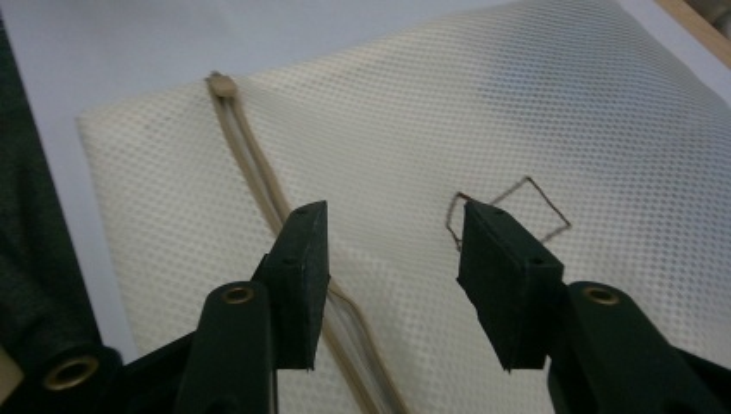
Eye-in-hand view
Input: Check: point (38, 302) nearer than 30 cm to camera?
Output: Yes
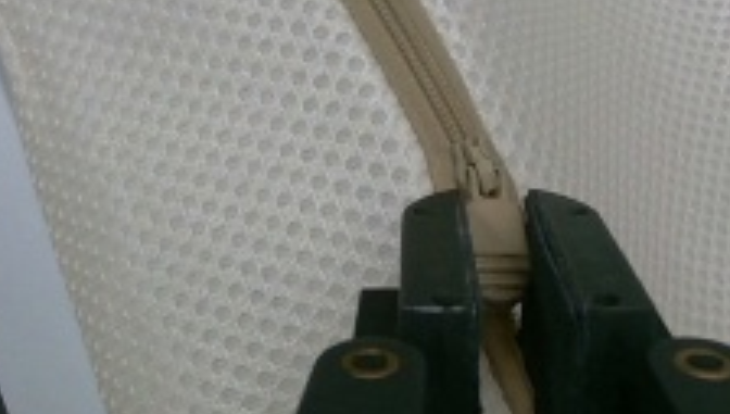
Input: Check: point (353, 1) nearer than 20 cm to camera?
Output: Yes
